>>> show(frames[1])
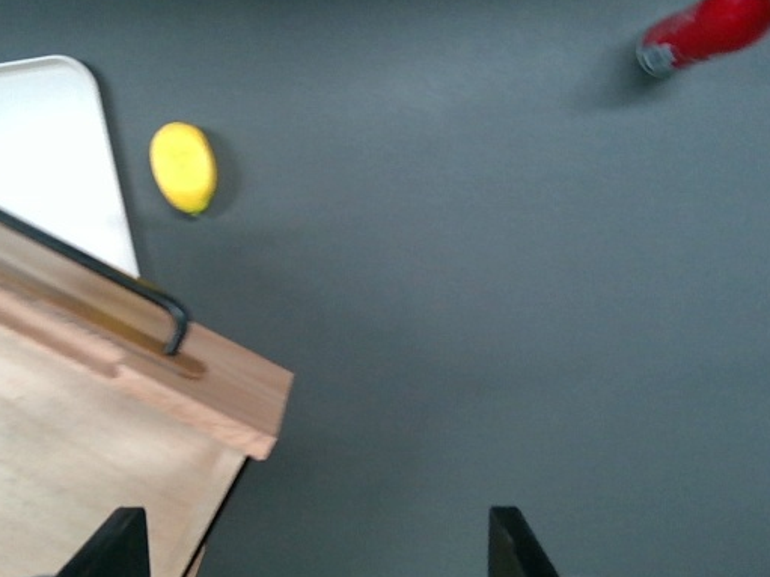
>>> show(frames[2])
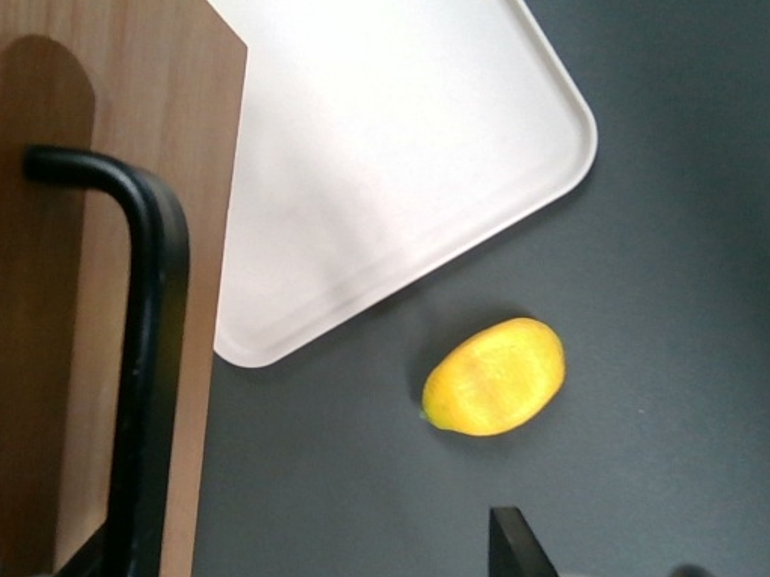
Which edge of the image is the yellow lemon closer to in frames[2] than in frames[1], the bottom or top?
bottom
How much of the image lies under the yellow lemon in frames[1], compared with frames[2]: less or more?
more
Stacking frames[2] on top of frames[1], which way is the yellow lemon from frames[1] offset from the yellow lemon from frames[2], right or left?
left
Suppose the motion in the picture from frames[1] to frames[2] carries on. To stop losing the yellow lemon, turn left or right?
right
